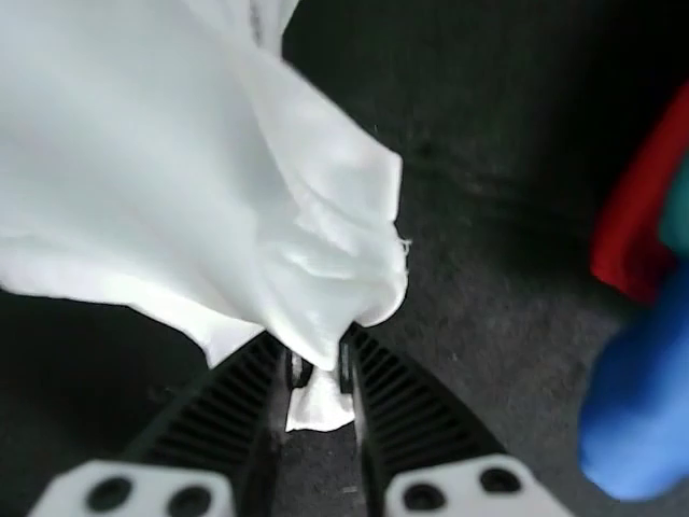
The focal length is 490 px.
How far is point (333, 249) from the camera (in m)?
0.143
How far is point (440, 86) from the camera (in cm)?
14.8
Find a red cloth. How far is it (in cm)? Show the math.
Pixel: (635, 215)
Edges: (622, 292), (663, 112)
Apparent span = √((663 − 622)² + (292 − 112)²) = 185 px
Real span ≈ 5.4 cm
Depth = focal length × real span ÷ apparent span = 490 × 5.4 ÷ 185 = 14.3 cm
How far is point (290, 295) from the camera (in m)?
0.138
